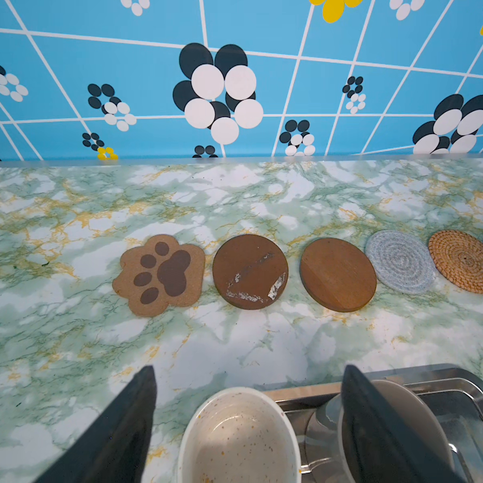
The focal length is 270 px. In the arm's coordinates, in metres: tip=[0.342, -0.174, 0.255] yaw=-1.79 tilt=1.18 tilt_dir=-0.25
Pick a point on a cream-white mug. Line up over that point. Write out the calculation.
Cream-white mug: pixel (236, 438)
Where the gripper would land: (227, 440)
Error right in the image ≈ 0.009 m
Error up in the image ≈ 0.002 m
Image right, in the arm's axes = (cos(yaw), sin(yaw)) = (cos(-1.79), sin(-1.79)) = (-0.217, -0.976)
Image up, in the arm's axes = (-sin(yaw), cos(yaw)) = (0.976, -0.217)
Move = error right × image right + error up × image up = 0.009 × (-0.217, -0.976) + 0.002 × (0.976, -0.217) = (0.000, -0.009) m
New position = tip + move = (0.342, -0.174) + (0.000, -0.009) = (0.342, -0.183) m
Length of the move = √(0.000² + (-0.009)²) = 0.009 m
Lined up before the move (within 0.02 m)? 0.009 < 0.02, so yes
